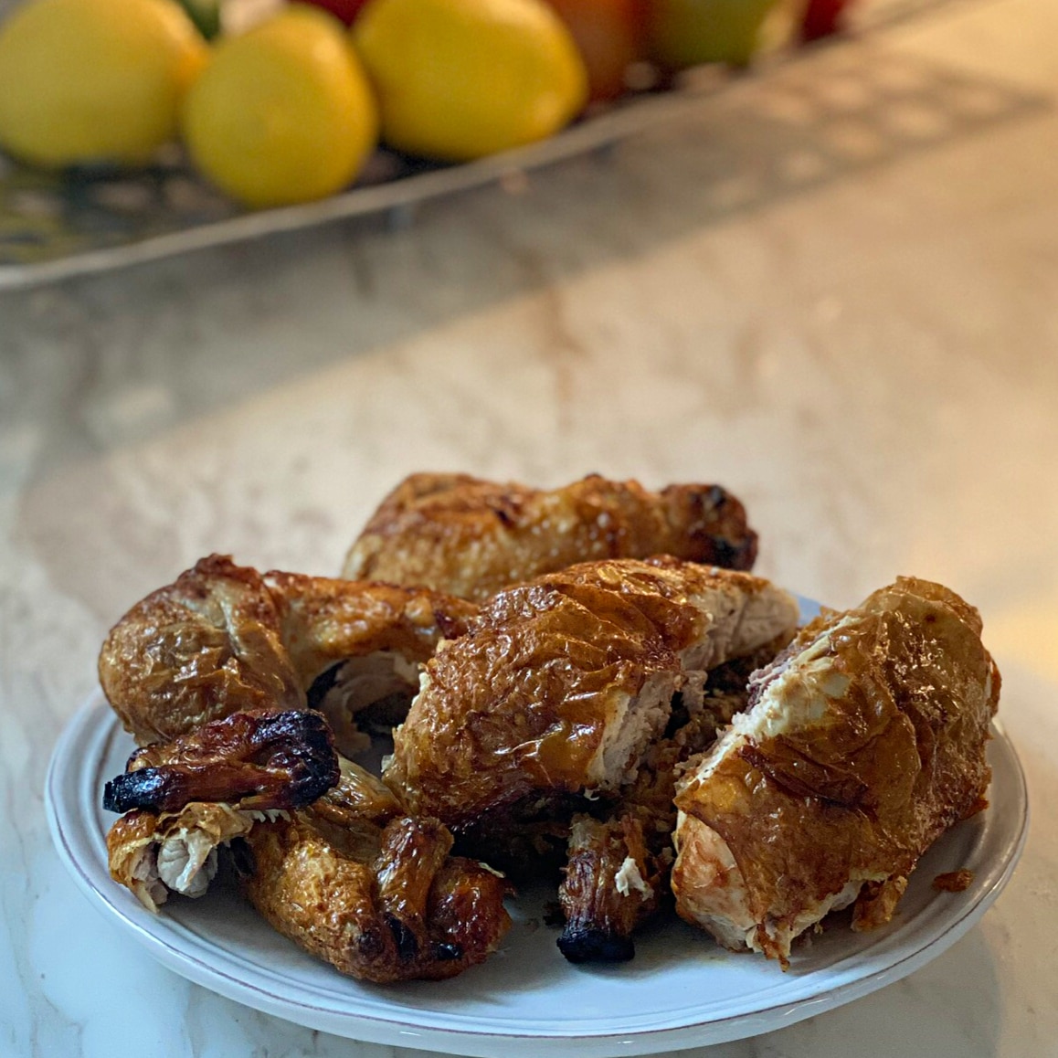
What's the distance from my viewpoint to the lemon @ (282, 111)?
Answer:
Roughly 76.9 cm.
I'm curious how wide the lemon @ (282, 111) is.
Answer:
About 6.6 cm across.
